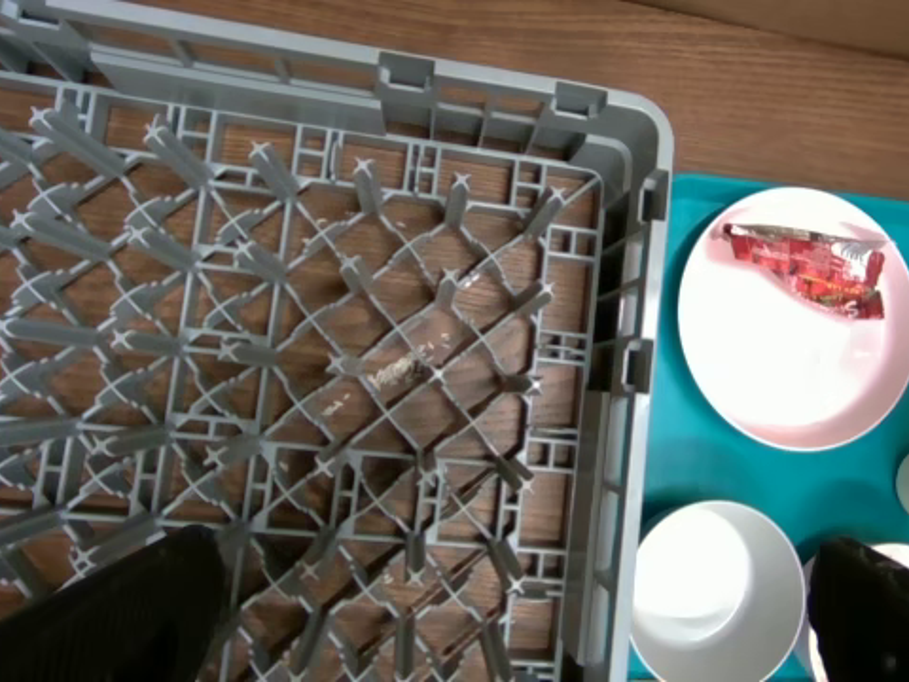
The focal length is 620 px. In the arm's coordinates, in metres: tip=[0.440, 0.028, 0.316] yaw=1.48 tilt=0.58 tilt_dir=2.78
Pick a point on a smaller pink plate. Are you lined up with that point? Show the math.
Smaller pink plate: at (802, 370)
Where the gripper would land: (434, 440)
Offset right in the picture ≈ 0.265 m
Offset up in the picture ≈ 0.049 m
Picture right, in the arm's axes = (cos(yaw), sin(yaw)) = (cos(1.48), sin(1.48)) = (0.091, 0.996)
Picture up, in the arm's axes = (-sin(yaw), cos(yaw)) = (-0.996, 0.091)
Move = offset right × picture right + offset up × picture up = 0.265 × (0.091, 0.996) + 0.049 × (-0.996, 0.091) = (-0.025, 0.268) m
New position = tip + move = (0.440, 0.028) + (-0.025, 0.268) = (0.415, 0.296) m
Distance to move = √((-0.025)² + 0.268²) = 0.269 m
Lined up (within 0.02 m)? 0.269 ≥ 0.02, so no
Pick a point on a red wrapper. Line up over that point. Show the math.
Red wrapper: at (826, 266)
Where the gripper would land: (434, 440)
Offset right in the picture ≈ 0.270 m
Offset up in the picture ≈ 0.122 m
Picture right, in the arm's axes = (cos(yaw), sin(yaw)) = (cos(1.48), sin(1.48)) = (0.091, 0.996)
Picture up, in the arm's axes = (-sin(yaw), cos(yaw)) = (-0.996, 0.091)
Move = offset right × picture right + offset up × picture up = 0.270 × (0.091, 0.996) + 0.122 × (-0.996, 0.091) = (-0.097, 0.280) m
New position = tip + move = (0.440, 0.028) + (-0.097, 0.280) = (0.343, 0.308) m
Distance to move = √((-0.097)² + 0.280²) = 0.296 m
Already lined up (within 0.02 m)? 0.296 ≥ 0.02, so no
